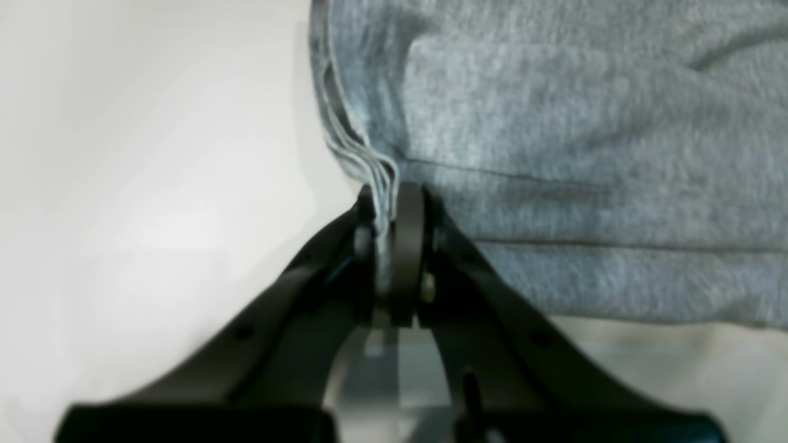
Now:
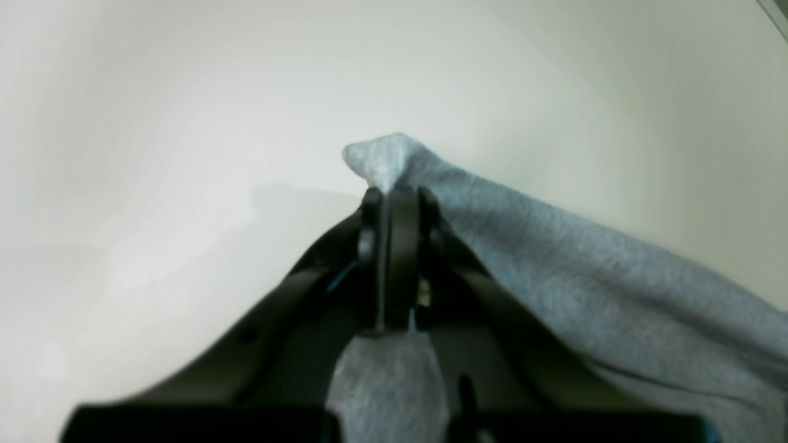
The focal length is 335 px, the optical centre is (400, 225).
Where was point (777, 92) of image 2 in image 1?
out of view
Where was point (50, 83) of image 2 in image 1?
out of view
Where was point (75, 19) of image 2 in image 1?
out of view
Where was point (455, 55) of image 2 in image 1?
out of view
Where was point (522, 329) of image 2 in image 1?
on the gripper
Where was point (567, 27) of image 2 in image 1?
out of view
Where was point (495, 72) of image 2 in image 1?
out of view
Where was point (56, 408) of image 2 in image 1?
out of view
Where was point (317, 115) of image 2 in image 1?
out of view
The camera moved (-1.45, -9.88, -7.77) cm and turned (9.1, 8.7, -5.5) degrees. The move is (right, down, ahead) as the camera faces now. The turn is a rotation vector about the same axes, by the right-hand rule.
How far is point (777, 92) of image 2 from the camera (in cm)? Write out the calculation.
Match in image 1: out of view, so can't triangulate
Depth ≈ 31.6 cm
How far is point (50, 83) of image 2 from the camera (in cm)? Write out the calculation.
Match in image 1: out of view, so can't triangulate
Depth ≈ 15.5 cm
